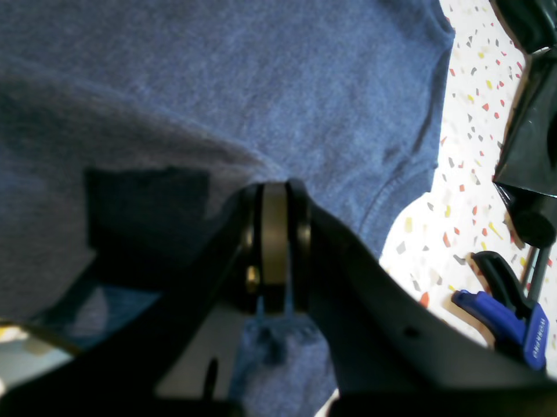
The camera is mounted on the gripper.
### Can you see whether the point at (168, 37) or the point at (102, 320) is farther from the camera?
The point at (168, 37)

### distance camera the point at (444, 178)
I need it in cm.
29.3 centimetres

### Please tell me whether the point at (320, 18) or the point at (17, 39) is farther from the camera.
The point at (320, 18)

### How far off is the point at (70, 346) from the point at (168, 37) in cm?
15.5 centimetres

